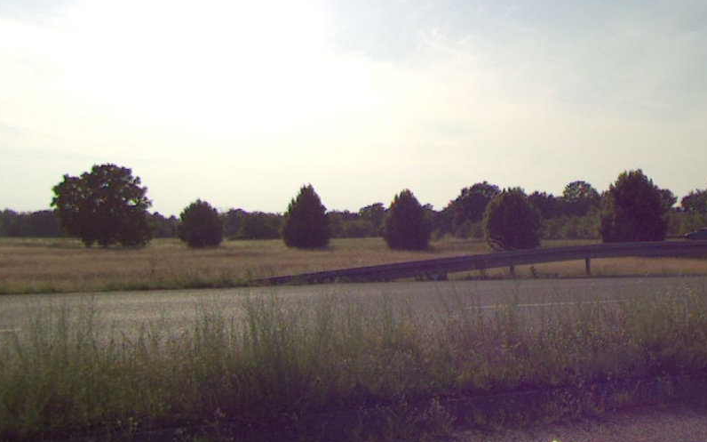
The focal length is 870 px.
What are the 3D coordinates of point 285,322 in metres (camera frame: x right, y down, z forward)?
(-0.48, 0.71, 6.51)

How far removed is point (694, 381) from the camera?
6708 mm

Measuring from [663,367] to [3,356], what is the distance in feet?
16.0

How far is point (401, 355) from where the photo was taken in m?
6.47

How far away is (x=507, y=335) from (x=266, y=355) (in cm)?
225

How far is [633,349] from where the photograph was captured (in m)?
7.02

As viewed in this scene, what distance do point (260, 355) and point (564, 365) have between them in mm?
2396

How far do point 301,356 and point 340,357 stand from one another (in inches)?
15.7

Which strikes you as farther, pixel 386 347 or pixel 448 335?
pixel 448 335

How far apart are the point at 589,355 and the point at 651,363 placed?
1.72 feet

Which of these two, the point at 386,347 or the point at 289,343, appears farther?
the point at 386,347

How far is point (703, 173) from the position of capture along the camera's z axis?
29033mm

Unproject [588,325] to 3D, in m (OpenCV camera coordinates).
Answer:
(2.12, 0.90, 7.72)

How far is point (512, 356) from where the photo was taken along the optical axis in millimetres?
6884

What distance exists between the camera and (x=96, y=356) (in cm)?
596

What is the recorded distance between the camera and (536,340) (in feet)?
23.3

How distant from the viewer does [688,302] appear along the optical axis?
8.27 meters

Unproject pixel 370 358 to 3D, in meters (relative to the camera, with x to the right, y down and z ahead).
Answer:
(0.14, 0.95, 6.28)

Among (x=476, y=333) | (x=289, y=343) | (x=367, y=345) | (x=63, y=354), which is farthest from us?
(x=476, y=333)

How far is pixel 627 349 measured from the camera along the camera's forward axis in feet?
23.0

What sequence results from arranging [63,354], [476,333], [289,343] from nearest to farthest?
[63,354] < [289,343] < [476,333]

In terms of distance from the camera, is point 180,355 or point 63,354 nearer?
point 63,354

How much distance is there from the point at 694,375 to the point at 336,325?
9.45 ft
